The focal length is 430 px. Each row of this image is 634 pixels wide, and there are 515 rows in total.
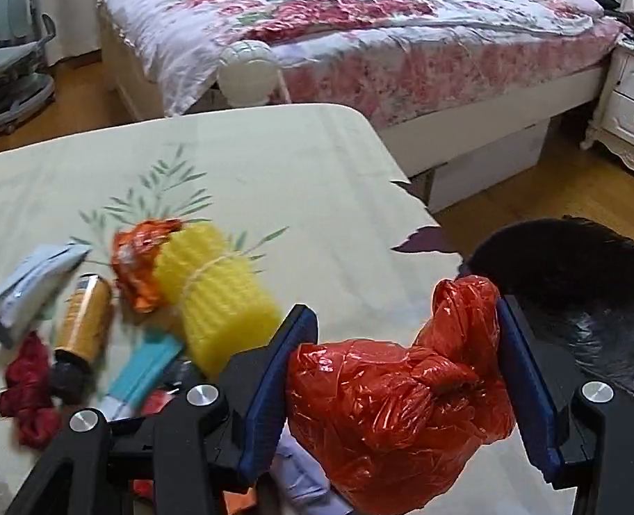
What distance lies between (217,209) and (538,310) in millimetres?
361

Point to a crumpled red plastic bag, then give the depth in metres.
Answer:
[397, 420], 0.085 metres

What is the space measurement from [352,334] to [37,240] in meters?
0.243

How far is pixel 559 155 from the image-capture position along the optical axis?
160.1 centimetres

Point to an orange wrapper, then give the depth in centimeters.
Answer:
[140, 260], 21.7 centimeters

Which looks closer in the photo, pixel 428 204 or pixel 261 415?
pixel 261 415

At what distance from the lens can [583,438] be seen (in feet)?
0.204

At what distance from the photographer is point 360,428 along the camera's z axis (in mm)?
86

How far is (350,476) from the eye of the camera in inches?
3.62

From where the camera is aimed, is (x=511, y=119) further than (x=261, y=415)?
Yes

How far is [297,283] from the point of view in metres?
0.256

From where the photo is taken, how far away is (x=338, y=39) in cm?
68.7

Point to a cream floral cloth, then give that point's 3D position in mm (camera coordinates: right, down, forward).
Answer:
(50,169), at (-258, -71, 342)

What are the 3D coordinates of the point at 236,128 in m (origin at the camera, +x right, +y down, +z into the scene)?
(-0.080, -0.120, 0.391)

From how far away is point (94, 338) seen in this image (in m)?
0.205

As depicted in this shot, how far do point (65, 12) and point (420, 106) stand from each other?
2542mm

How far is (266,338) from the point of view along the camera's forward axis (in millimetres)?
188

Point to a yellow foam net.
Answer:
[217, 295]

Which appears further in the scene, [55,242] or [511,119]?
[511,119]

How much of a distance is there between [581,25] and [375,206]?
1.421 metres

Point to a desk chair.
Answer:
(12, 44)

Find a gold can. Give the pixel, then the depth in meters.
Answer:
(81, 323), 0.202 meters

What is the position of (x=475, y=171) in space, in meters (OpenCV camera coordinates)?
(0.505, -0.274, 1.283)
